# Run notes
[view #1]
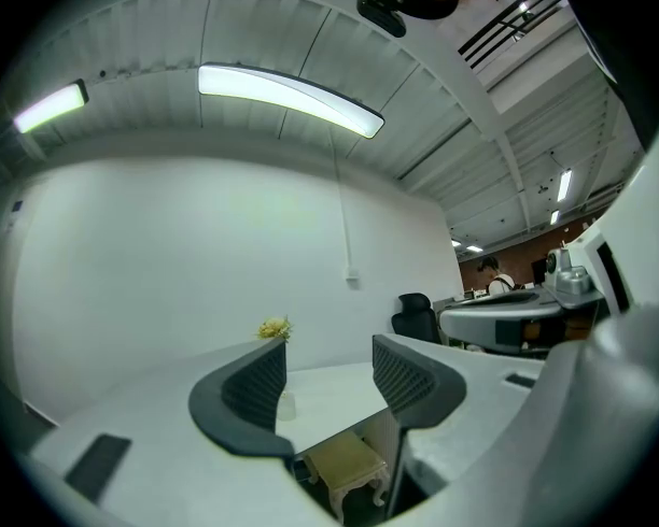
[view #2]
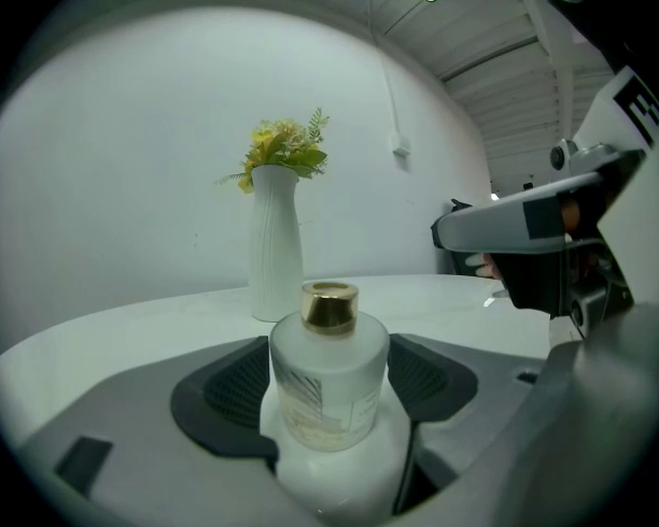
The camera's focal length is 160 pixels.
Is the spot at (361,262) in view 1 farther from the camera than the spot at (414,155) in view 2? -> Yes.
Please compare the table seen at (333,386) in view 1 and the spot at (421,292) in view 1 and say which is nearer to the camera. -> The table seen at (333,386) in view 1.
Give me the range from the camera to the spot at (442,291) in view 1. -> Approx. 5.5 ft.
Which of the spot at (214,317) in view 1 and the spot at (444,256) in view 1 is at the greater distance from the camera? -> The spot at (444,256) in view 1.
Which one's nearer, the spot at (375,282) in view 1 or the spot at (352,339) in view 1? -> The spot at (352,339) in view 1.
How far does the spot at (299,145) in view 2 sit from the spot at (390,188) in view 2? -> Approx. 1.9 ft.
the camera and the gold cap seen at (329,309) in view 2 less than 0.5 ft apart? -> Yes.
